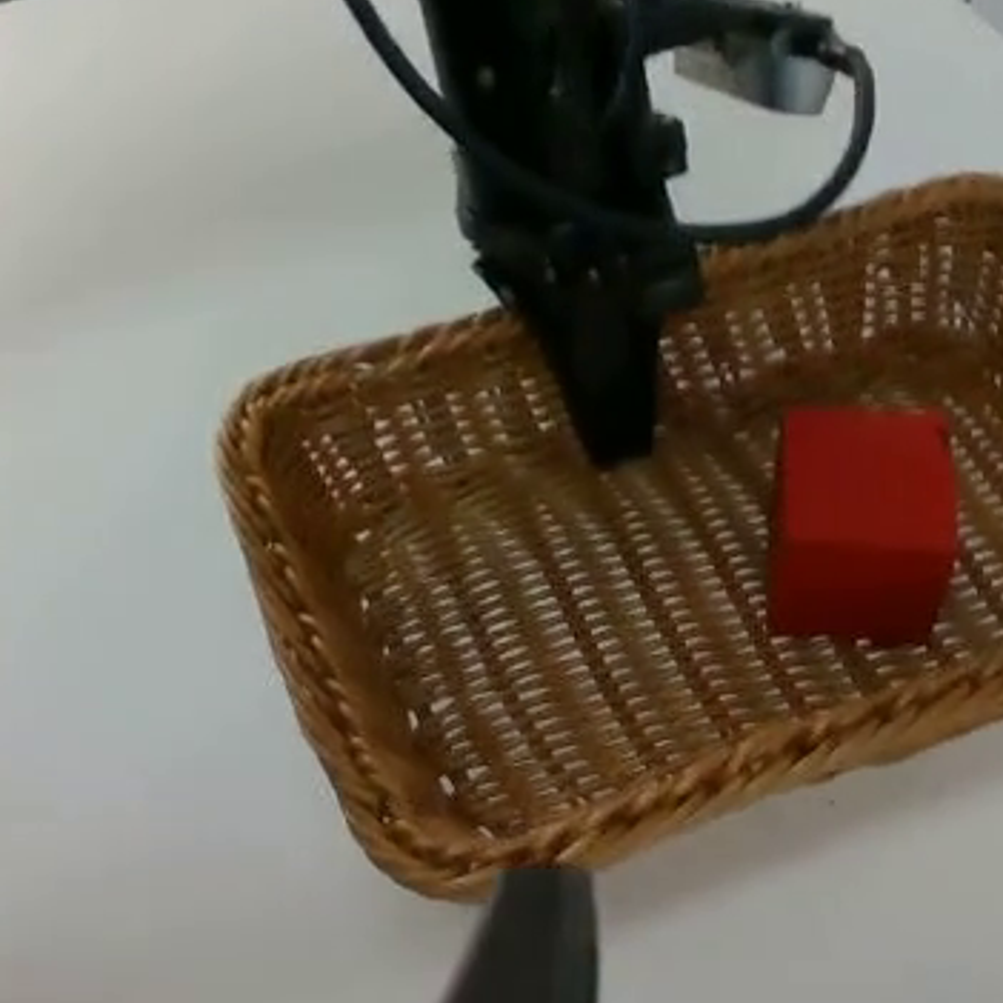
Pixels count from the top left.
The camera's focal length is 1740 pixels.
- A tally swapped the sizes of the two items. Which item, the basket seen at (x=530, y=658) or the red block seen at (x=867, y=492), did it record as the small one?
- the basket
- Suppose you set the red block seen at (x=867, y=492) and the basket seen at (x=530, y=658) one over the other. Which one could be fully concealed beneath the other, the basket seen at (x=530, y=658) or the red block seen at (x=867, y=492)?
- the red block
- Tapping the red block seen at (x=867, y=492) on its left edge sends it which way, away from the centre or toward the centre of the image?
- away from the centre
